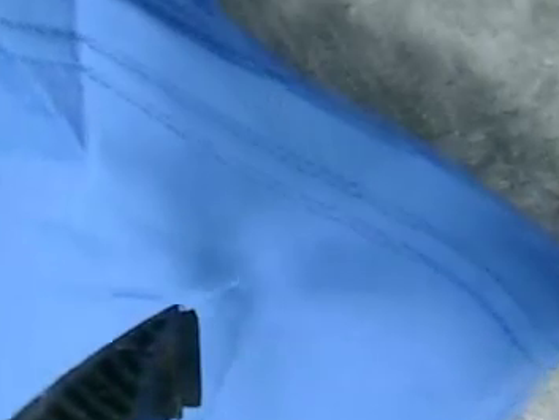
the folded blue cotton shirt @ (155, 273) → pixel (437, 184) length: 7.1 centimeters
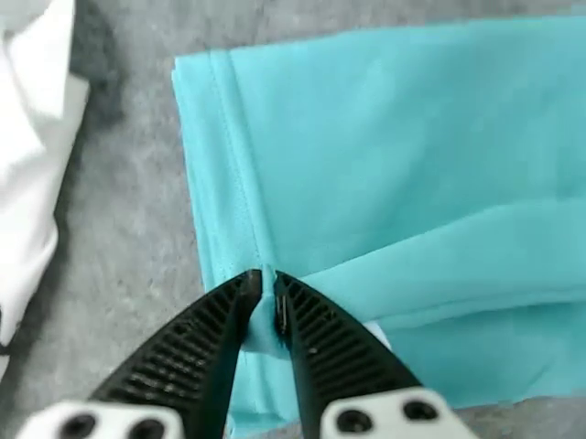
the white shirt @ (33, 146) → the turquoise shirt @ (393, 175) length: 11.6 centimeters
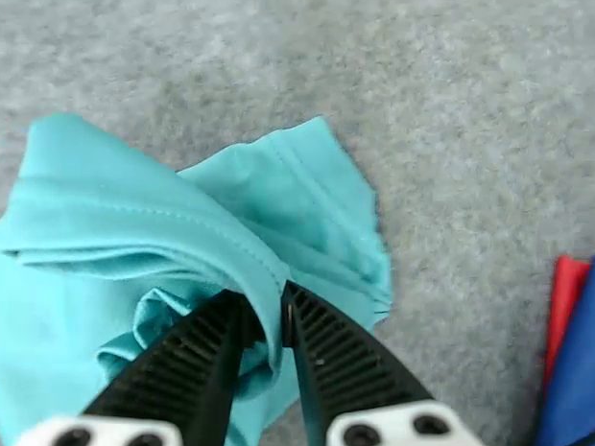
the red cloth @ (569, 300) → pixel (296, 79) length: 18.7 centimeters
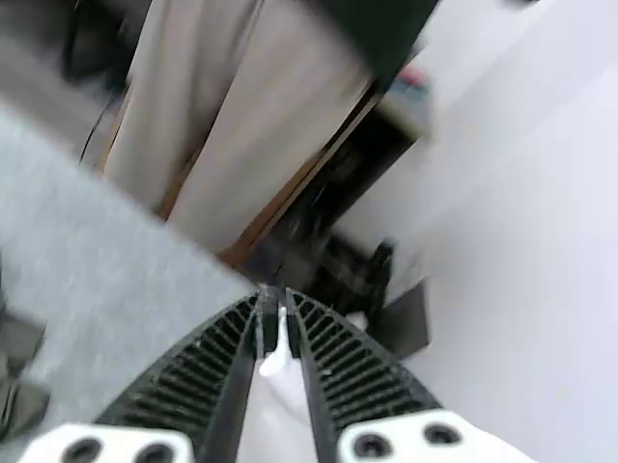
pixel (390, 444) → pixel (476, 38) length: 109.7 centimeters
